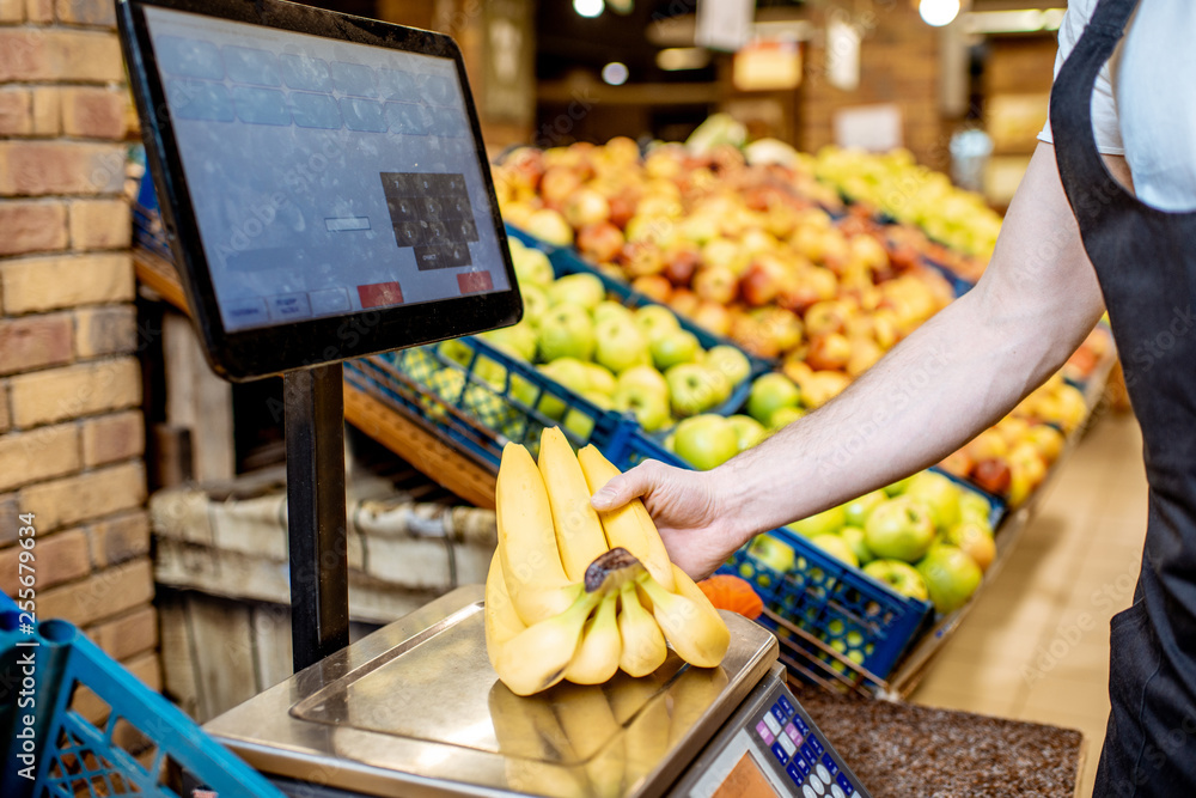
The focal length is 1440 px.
Query: Please tell me the depth of the bunch of bananas at (584, 580) as seen from the camera. (in m)
Result: 1.110 m
Query: distance camera the scale support pole
(in m)
Result: 1.162 m
Query: From the bunch of bananas at (584, 580), how far is the scale support pole at (316, 511)? (in m)
Result: 0.228 m
Query: Compute the depth of point (257, 55) in camera coordinates. (in m)
Result: 1.060 m
Query: quick check: the yellow banana at (528, 538) or point (163, 30) closer to cam?
Result: point (163, 30)
Query: Find the distance between point (327, 203) and the camera. (in m)
Result: 1.077 m
